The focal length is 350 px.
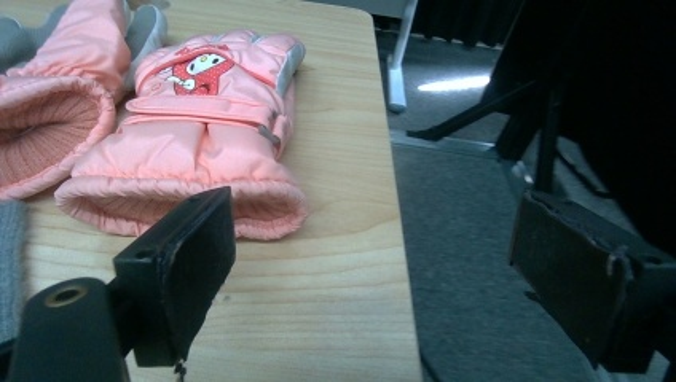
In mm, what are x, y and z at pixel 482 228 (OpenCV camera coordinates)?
(431, 113, 1028)

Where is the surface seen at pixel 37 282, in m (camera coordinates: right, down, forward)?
(-0.125, 0.038, 0.144)

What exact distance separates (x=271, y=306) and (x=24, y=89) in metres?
0.14

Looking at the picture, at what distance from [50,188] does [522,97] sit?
1.26 meters

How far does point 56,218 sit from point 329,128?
6.49 inches

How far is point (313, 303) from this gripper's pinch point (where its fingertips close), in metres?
0.06

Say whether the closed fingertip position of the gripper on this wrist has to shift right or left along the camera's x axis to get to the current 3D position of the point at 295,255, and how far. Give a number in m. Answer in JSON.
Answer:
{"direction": "left", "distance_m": 0.029}

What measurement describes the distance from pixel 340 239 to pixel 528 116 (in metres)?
1.21

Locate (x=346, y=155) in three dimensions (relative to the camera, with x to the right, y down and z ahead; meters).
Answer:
(0.006, -0.024, 0.230)

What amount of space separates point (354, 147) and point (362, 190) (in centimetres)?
4.1

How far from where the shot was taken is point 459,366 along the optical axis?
2.420 ft

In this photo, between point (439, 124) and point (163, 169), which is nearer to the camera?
point (163, 169)

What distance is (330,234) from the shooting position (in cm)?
18.1

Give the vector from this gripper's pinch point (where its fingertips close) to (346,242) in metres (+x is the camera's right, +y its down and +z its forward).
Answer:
(-0.004, 0.020, 0.067)

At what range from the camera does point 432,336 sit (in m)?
0.78

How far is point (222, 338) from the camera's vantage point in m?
0.14

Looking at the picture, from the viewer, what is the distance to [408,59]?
5.924 ft

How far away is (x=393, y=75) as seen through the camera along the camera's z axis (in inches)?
62.09

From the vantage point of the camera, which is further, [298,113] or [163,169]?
[298,113]

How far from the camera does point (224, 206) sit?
3.39 inches

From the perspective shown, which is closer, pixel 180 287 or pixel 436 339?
pixel 180 287

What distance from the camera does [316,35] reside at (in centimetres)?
36.6

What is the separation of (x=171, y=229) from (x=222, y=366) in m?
0.09

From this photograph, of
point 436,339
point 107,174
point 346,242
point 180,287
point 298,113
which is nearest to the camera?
point 180,287

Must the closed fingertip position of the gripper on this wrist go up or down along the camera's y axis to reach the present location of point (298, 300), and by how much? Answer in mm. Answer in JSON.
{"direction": "down", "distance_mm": 42}

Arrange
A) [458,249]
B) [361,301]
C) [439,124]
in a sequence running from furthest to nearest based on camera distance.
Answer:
[439,124], [458,249], [361,301]

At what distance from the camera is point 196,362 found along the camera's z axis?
131 millimetres
